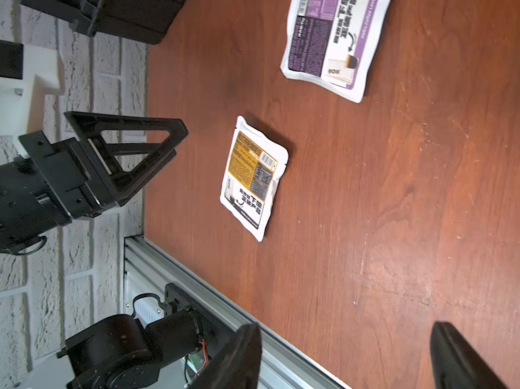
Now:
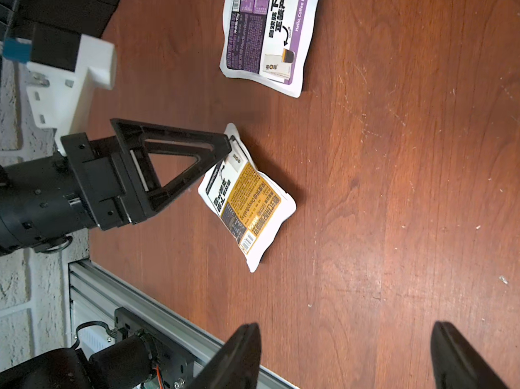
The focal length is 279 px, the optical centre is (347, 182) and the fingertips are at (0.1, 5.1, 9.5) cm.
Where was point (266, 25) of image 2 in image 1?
[332, 31]
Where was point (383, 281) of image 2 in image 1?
[433, 288]
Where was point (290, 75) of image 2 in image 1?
[352, 80]
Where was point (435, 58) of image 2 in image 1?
[507, 73]
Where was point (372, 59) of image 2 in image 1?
[437, 69]
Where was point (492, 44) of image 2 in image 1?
out of view
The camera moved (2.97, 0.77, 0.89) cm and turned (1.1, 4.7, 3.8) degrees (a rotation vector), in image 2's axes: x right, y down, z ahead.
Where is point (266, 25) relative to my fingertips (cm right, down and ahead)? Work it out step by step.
In image 1: (332, 31)
Lens distortion: small
Corrected for the turn = (332, 31) rotated by (-1.1, -4.7, -3.8) degrees = (299, 39)
Disparity in x = 299 - 266 = 33 px
Pixels from centre = 299 - 347 = -48 px
Depth = (focal length × move right - pixels from centre × move ahead) / disparity = (279 × 2.97 - (-48) × 0.89) / 33 = (828.63 - (-42.72)) / 33 = 871.35 / 33 = 26.4 cm
Right of the camera ≈ -7.6 cm
Down from the camera ≈ -13.8 cm
Offset = (right, down, depth) - fingertips = (-7.6, -13.8, 26.4) - (0.1, 5.1, 9.5) = (-7.7, -18.9, 16.9) cm
Is that point where the fingertips would close? no
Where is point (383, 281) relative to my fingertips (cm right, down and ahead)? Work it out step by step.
In image 1: (433, 288)
Lens distortion: small
Corrected for the turn = (433, 288) rotated by (-1.1, -4.7, -3.8) degrees = (416, 287)
Disparity in x = 416 - 383 = 33 px
Pixels from centre = 416 - 347 = 69 px
Depth = (focal length × move right - pixels from centre × move ahead) / disparity = (279 × 2.97 - 69 × 0.89) / 33 = (828.63 - 61.41) / 33 = 767.22 / 33 = 23.2 cm
Right of the camera ≈ 3.0 cm
Down from the camera ≈ 7.8 cm
Offset = (right, down, depth) - fingertips = (3.0, 7.8, 23.2) - (0.1, 5.1, 9.5) = (2.9, 2.7, 13.7) cm
Is that point where the fingertips would close? no
